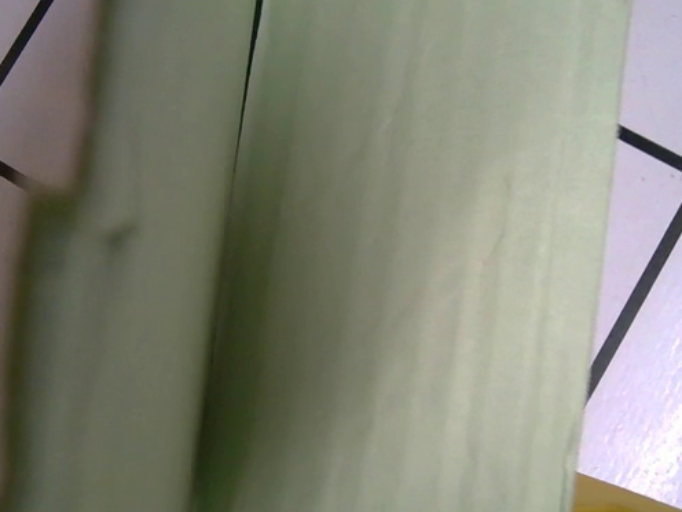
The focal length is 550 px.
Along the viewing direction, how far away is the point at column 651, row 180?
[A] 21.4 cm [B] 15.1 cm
[B]
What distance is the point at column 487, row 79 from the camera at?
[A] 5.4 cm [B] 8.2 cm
[A]
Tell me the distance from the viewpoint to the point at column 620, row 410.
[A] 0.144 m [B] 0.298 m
[A]
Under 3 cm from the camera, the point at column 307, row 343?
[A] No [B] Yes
[A]
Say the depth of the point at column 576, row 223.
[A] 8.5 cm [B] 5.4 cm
[B]
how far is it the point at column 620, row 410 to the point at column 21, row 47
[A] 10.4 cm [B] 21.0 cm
[B]
